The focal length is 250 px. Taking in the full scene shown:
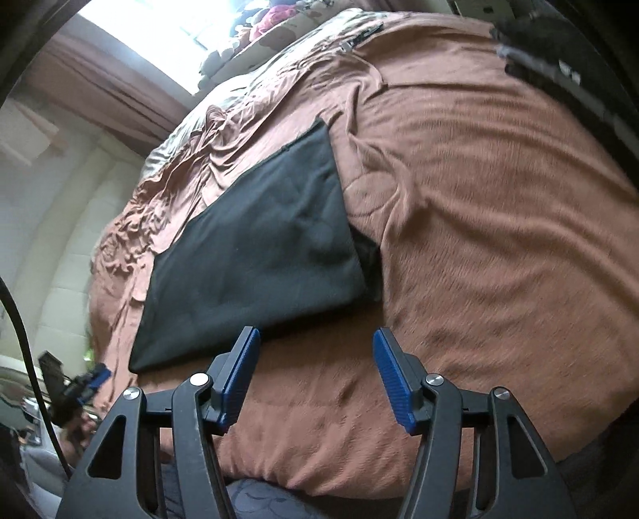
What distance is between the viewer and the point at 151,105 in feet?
3.495

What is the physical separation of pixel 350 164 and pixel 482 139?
15.8cm

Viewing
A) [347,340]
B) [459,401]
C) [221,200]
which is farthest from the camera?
[221,200]

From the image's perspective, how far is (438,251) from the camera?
18.0 cm

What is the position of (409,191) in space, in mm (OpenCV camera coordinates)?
(86, -77, 213)

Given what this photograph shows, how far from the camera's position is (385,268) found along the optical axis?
7.71 inches

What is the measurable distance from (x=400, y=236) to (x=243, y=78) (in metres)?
1.271

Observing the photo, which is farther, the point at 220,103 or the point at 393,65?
the point at 220,103

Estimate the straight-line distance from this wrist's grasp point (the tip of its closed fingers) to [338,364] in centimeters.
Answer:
6.5

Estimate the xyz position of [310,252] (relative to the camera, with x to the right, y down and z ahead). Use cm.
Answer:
(-0.6, -2.2, 24.3)

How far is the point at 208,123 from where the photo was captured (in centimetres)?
71.5

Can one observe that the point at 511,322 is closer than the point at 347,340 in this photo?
Yes

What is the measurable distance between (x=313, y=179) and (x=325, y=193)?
0.039 meters

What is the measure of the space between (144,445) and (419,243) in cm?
21.0

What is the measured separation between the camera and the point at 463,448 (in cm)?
11.1

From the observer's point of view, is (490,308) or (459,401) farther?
(490,308)

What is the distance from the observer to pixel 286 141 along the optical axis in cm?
40.6

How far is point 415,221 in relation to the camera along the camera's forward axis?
0.648ft

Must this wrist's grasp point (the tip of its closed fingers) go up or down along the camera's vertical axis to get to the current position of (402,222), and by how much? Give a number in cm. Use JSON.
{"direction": "up", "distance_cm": 8.0}

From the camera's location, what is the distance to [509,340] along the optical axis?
0.124m

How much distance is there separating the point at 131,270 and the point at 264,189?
2.454 ft

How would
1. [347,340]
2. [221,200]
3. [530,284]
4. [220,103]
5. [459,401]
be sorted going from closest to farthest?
1. [459,401]
2. [530,284]
3. [347,340]
4. [221,200]
5. [220,103]

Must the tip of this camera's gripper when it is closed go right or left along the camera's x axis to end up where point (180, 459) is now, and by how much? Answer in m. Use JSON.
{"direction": "left", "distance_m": 0.035}

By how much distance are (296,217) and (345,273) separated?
4.28 inches

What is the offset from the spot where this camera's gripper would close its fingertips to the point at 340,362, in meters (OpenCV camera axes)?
(0.017, 0.031, 0.054)

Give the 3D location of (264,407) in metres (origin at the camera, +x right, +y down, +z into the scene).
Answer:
(-0.047, 0.121, 0.203)

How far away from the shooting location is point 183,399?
0.065 m
